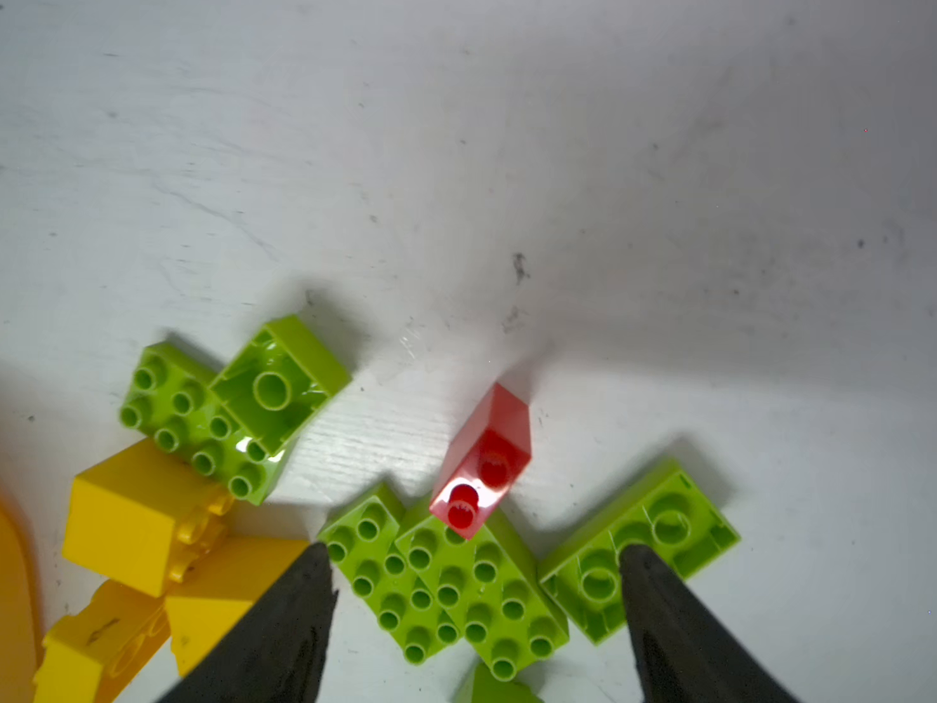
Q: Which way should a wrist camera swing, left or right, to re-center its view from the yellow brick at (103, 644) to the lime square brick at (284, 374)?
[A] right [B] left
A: A
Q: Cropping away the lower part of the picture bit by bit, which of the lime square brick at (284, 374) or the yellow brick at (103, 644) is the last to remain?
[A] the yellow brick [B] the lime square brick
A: B
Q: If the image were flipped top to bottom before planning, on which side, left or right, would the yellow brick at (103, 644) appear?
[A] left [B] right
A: A
